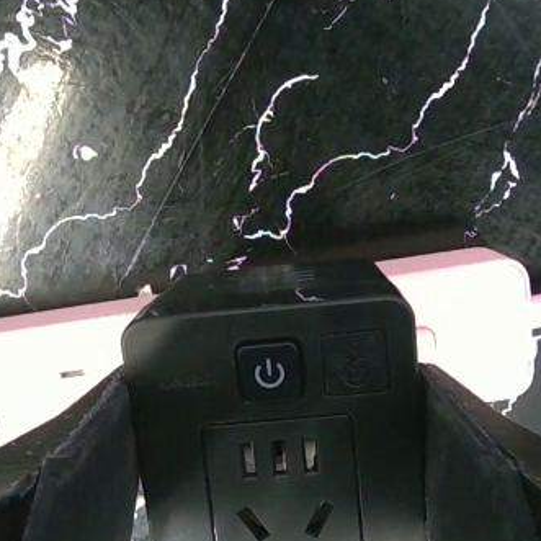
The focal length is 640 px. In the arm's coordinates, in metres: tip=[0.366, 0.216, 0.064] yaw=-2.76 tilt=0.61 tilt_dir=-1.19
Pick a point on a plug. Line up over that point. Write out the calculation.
Plug: at (272, 376)
Where the gripper would land: (279, 381)
Offset right in the picture: about -0.001 m
Offset up in the picture: about 0.010 m
Picture right, in the arm's axes = (cos(yaw), sin(yaw)) = (cos(-2.76), sin(-2.76)) = (-0.928, -0.372)
Picture up, in the arm's axes = (-sin(yaw), cos(yaw)) = (0.372, -0.928)
Move = offset right * picture right + offset up * picture up = -0.001 * (-0.928, -0.372) + 0.010 * (0.372, -0.928) = (0.005, -0.009) m
New position = tip + move = (0.366, 0.216) + (0.005, -0.009) = (0.371, 0.207) m
Length of the move = sqrt(0.005^2 + (-0.009)^2) = 0.010 m
Lined up already (within 0.02 m)? 0.010 < 0.02, so yes
